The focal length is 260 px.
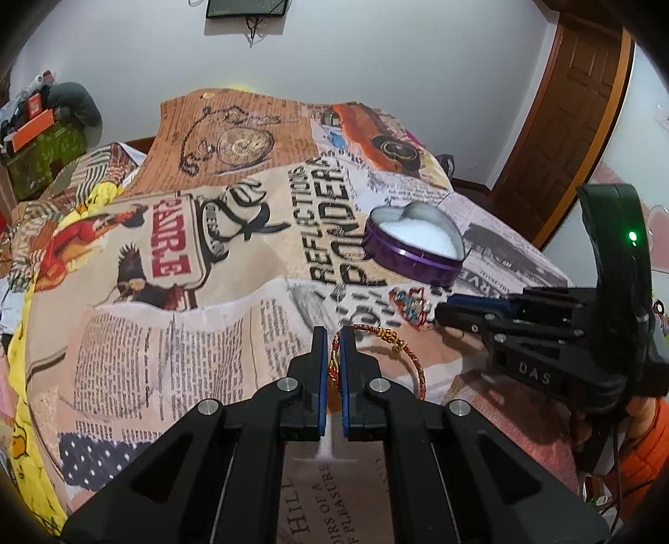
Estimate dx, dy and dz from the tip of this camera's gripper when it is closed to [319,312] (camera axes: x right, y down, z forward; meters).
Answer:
(-0.011, -0.005, 0.046)

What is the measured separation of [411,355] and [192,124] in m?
0.615

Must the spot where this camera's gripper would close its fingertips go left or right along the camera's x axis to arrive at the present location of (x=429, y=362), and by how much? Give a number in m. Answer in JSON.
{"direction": "right", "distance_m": 0.063}

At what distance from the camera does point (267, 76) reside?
104.2 centimetres

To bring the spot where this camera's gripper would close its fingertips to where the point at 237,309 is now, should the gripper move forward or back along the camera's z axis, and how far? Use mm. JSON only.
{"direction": "forward", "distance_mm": 45}

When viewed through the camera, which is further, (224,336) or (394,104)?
(394,104)

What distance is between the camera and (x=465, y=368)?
0.152 m

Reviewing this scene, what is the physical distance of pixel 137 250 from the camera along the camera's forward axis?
19.5 centimetres

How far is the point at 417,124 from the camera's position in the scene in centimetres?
145.4

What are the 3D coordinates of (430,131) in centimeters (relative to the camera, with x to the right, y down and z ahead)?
(66.3, -95.5, 150.9)

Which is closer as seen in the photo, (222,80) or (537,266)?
(537,266)

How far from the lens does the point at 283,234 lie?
226 millimetres

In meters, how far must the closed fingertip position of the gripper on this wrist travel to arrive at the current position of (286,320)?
0.044

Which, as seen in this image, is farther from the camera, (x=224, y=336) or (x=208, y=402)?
(x=224, y=336)

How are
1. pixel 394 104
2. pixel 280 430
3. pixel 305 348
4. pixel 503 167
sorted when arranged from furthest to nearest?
pixel 503 167, pixel 394 104, pixel 305 348, pixel 280 430

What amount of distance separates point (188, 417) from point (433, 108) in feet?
6.065

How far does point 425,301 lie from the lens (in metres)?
0.209

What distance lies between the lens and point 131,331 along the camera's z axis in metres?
0.139

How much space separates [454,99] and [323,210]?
170.8 centimetres

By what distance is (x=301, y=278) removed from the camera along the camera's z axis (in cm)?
19.0

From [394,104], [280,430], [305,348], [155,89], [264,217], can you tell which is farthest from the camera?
[394,104]

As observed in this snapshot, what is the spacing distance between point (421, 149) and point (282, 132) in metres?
0.424

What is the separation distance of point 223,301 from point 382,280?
5.29 inches

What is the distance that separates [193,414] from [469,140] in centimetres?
214.1

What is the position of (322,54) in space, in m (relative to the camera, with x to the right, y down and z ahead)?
(-0.065, -1.138, 1.004)

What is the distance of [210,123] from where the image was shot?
467 mm

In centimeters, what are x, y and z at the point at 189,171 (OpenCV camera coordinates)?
(-28.9, -19.5, 42.7)
